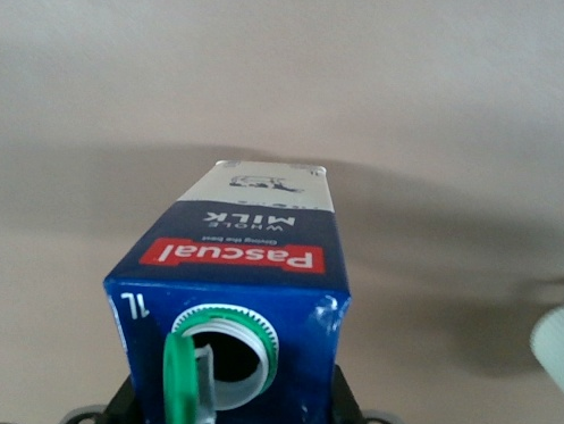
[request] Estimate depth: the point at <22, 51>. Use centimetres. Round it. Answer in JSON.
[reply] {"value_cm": 34}
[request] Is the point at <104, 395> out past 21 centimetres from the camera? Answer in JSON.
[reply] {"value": true}
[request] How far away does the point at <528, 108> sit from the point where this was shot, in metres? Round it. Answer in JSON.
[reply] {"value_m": 0.36}
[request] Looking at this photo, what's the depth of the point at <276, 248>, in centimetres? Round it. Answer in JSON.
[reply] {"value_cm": 14}
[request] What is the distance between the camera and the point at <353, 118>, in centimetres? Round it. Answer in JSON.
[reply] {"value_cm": 36}
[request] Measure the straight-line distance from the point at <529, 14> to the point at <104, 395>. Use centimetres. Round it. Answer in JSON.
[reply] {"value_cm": 52}
